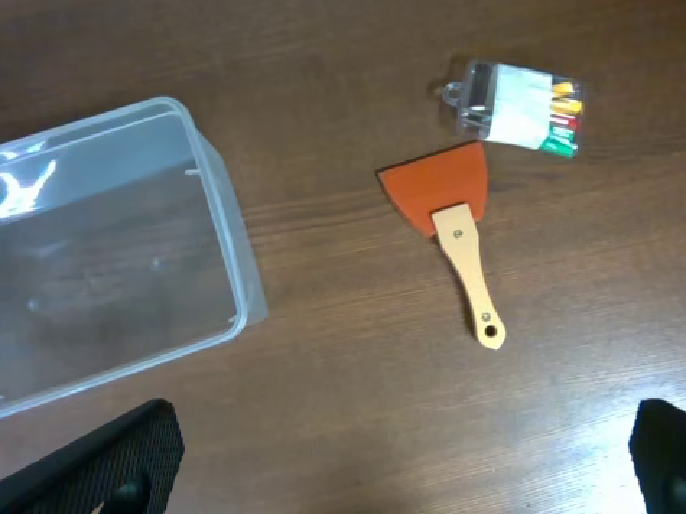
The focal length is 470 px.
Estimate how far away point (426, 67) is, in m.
0.449
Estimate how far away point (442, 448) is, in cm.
40.9
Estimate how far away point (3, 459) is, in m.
0.411
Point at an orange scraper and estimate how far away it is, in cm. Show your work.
Position in the image: (436, 184)
Edge pixels: (428, 155), (487, 347)
Span in the image = √((487 − 428)² + (347 − 155)²) = 201 px
Actual span ≈ 18.0 cm
Depth = focal length × actual span ÷ span in the image = 470 × 18.0 ÷ 201 = 42.1 cm
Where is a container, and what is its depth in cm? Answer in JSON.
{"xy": [100, 275], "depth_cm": 42.8}
